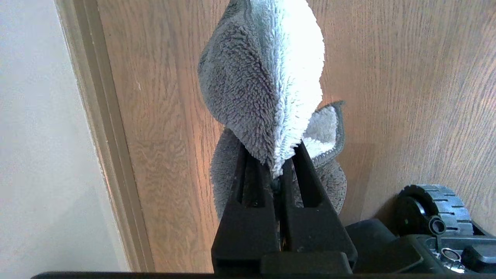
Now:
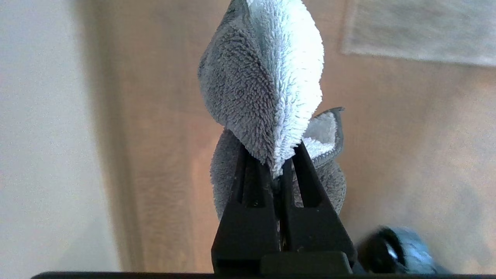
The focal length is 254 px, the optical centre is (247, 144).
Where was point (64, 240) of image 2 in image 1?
[53, 207]
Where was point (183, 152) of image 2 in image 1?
[181, 115]
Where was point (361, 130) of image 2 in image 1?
[378, 75]
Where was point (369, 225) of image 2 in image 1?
[391, 187]
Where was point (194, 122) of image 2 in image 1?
[191, 79]
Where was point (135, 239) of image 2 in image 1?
[138, 217]
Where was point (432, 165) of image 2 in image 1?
[461, 112]
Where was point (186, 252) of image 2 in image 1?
[194, 230]
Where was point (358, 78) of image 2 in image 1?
[371, 12]
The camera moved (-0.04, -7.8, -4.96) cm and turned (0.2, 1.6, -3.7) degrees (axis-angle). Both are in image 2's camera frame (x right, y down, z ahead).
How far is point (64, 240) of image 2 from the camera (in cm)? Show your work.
Match in image 1: (53, 207)
Lens distortion: small
With the camera's turn undone = (53, 207) rotated by (-0.2, -1.6, 3.7) degrees = (38, 196)
Disparity in y = 196 - 240 = -44 px
Pixels from centre = 196 - 144 = 52 px
Depth = (focal length * move down - pixels from centre * move ahead) / disparity = (254 * (-7.8) - 52 * (-4.96)) / (-44) = (-1981.2 - (-257.92)) / (-44) = -1723.28 / (-44) = 39.2 cm
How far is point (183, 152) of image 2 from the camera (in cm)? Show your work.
Match in image 1: (181, 115)
Lens distortion: small
With the camera's turn undone = (181, 115) rotated by (-0.2, -1.6, 3.7) degrees = (175, 111)
Disparity in y = 111 - 152 = -41 px
Pixels from centre = 111 - 144 = -33 px
Depth = (focal length * move down - pixels from centre * move ahead) / disparity = (254 * (-7.8) - (-33) * (-4.96)) / (-41) = (-1981.2 - 163.68) / (-41) = -2144.88 / (-41) = 52.3 cm
